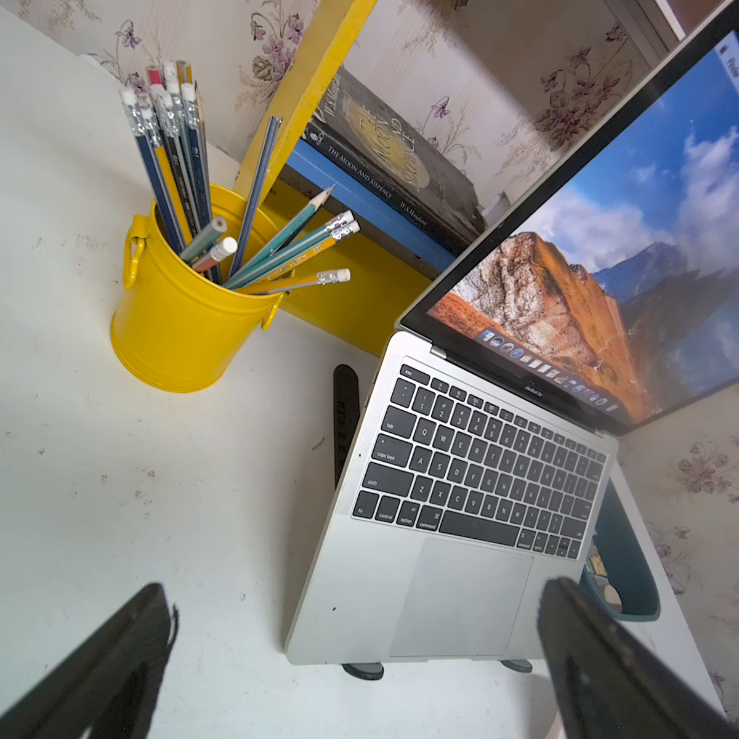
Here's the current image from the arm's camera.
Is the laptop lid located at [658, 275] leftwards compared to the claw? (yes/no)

No.

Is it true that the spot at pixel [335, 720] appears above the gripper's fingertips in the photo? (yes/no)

No.

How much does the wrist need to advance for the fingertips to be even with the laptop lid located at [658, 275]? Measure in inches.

8.2 inches.

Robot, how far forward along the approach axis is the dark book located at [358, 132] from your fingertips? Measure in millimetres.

357 millimetres.

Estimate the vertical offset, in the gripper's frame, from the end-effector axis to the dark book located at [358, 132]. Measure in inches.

3.7 inches up.

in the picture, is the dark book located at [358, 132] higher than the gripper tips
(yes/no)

Yes.

